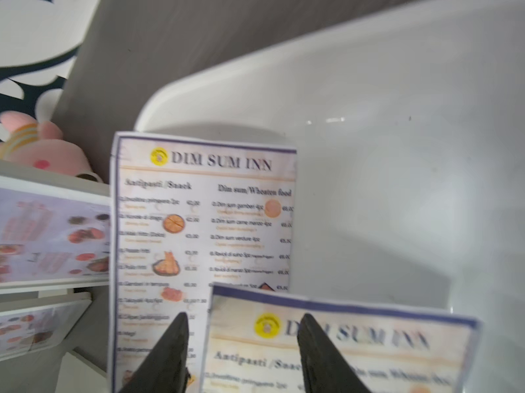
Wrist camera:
What's the approach distance from the fingertips to the DIM SUM INN menu located at [202, 208] in mm? No need to be exact. Digits only.

86

Lateral offset, tool tip to the DIM SUM INN menu located at [202, 208] in mm? No need to be exact.

left: 39

What is the two-direction offset between the gripper axis and the white menu holder located at [30, 217] in mm? No need to be exact.

left: 160 / up: 6

gripper pushed 30 mm where it points... still short of the white menu holder located at [30, 217]? Write 1 for yes and 0 for no.

1

